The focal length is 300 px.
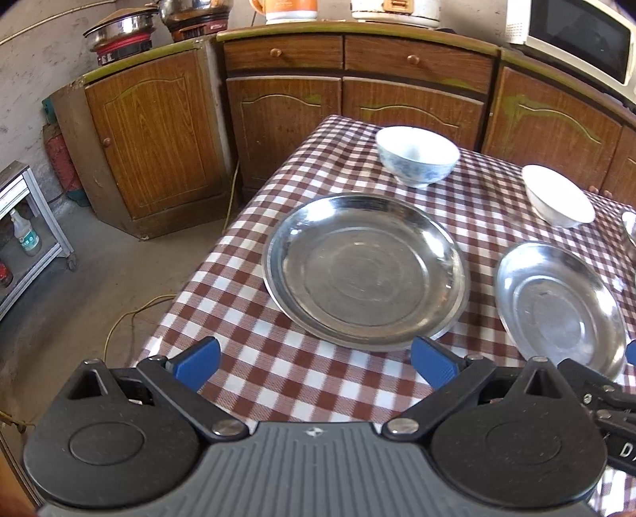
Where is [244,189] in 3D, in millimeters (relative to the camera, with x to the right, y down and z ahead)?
(-271, -306, 1062)

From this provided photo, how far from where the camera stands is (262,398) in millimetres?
227

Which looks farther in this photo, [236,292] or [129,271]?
[129,271]

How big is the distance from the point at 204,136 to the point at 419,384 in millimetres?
943

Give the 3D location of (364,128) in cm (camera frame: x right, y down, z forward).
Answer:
(10.4, -31.3, 59.2)

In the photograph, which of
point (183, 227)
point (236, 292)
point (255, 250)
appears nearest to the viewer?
point (236, 292)

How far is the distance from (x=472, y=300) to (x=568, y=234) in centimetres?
28.3

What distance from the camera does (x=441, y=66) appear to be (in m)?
0.535

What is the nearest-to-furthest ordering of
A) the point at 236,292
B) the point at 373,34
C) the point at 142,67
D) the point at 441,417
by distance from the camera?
the point at 441,417
the point at 236,292
the point at 373,34
the point at 142,67

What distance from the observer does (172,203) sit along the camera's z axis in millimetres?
971

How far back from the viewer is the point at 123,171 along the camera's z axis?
2.645 ft

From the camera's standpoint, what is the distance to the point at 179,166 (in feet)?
2.910

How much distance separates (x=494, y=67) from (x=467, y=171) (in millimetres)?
326

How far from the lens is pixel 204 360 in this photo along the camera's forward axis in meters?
0.122

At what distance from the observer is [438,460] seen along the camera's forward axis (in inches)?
1.84

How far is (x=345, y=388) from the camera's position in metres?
0.236

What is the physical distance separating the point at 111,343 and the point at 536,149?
130.9 centimetres

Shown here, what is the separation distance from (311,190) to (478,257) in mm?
246

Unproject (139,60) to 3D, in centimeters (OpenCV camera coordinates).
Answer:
(-52.1, -61.8, 58.7)

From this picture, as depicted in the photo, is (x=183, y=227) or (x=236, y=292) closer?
(x=236, y=292)

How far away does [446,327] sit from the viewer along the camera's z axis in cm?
24.2

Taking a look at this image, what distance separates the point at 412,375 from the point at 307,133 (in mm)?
755

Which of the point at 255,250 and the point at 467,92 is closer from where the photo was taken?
the point at 255,250
